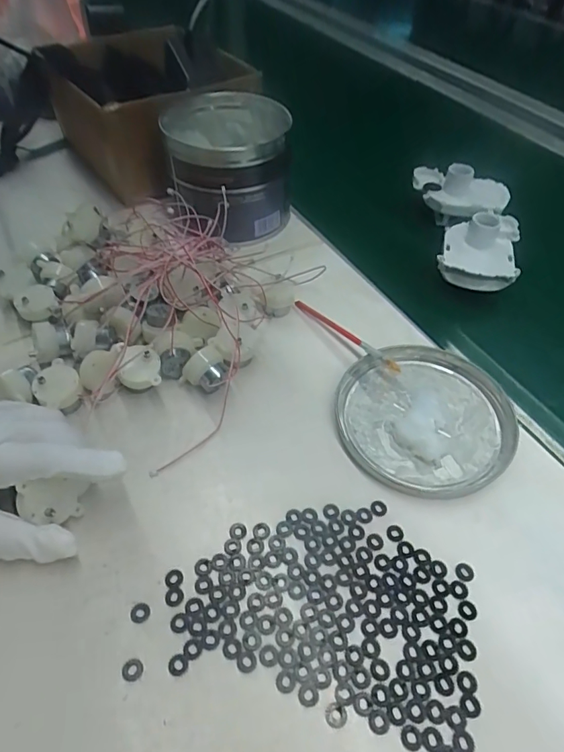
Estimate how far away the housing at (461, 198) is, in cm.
54.7
